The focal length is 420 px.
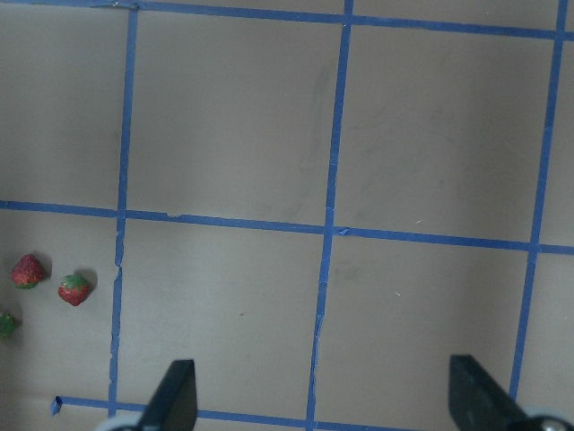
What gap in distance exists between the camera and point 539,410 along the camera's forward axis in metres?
0.490

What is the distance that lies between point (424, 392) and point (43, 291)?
47.0 centimetres

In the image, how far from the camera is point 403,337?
1.605ft

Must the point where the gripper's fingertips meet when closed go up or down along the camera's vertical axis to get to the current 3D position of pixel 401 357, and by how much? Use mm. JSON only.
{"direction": "down", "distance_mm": 108}

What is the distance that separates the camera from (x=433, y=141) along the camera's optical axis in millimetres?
473

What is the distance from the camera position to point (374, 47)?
46.8cm

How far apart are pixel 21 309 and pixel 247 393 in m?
0.291

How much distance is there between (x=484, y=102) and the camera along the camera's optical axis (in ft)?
1.538

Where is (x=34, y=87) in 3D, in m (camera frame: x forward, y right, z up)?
(0.483, -0.296, 0.151)

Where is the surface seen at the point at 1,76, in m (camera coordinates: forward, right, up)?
(0.484, -0.336, 0.164)

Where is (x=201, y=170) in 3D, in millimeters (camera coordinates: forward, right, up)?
(483, -101, 54)

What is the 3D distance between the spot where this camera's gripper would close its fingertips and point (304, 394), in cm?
37.0

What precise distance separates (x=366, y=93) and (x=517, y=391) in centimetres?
38.9

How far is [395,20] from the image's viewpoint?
465mm

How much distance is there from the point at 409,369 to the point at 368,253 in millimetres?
147

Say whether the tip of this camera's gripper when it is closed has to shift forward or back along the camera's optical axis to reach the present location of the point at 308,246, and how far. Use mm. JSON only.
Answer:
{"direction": "forward", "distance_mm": 325}

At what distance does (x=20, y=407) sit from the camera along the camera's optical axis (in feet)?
1.653

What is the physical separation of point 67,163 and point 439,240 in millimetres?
441

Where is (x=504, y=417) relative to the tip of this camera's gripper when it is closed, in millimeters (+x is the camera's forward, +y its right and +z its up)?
(-51, 45, 5)

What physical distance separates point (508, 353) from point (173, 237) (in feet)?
1.361

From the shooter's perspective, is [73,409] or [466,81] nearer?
[466,81]

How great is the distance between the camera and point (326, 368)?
0.494 meters

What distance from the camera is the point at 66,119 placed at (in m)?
0.484

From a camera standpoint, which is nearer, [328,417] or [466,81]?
[466,81]
